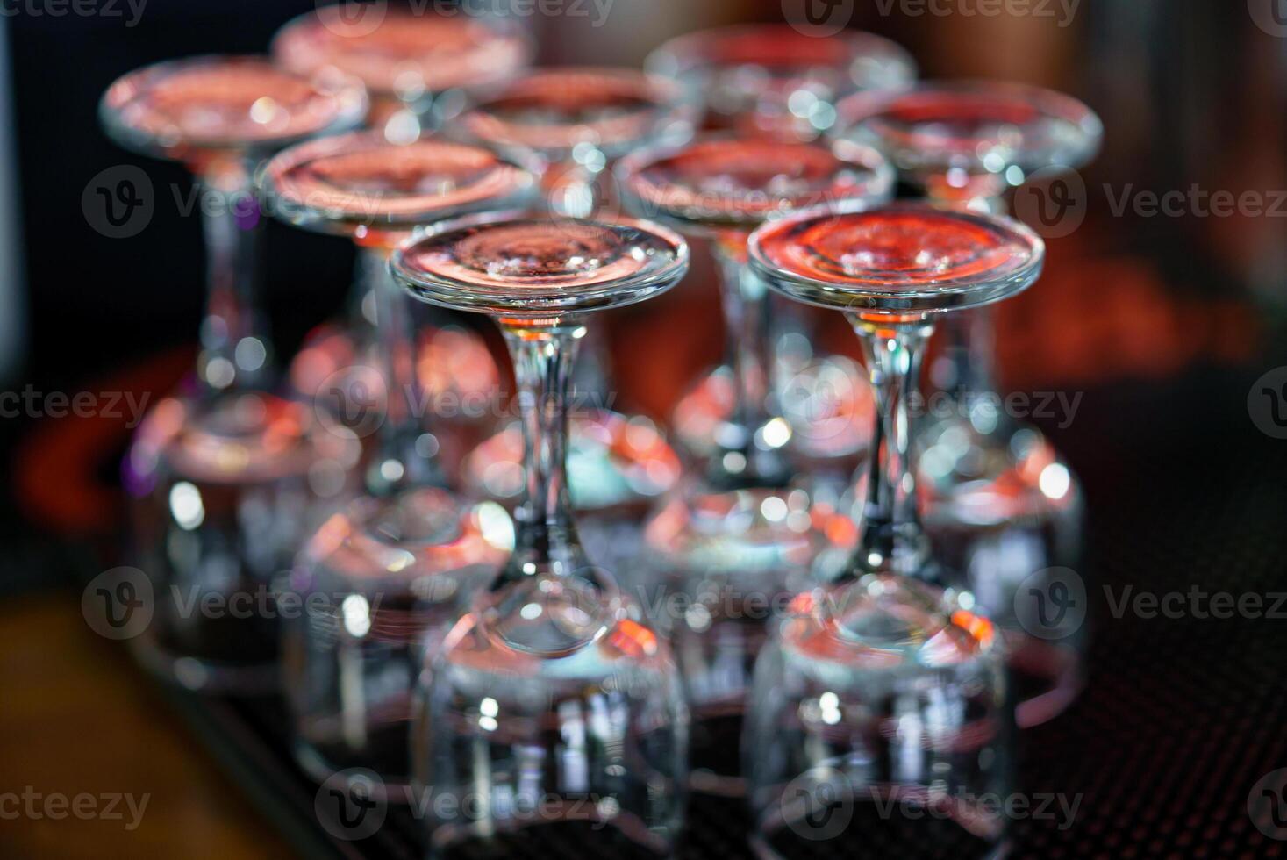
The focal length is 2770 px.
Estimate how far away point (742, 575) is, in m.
0.655
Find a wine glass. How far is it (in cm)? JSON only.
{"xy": [747, 465], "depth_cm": 64.7}
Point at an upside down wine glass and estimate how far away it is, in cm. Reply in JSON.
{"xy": [411, 512], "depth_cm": 64.4}
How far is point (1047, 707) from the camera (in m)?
0.651
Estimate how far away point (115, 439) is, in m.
0.818
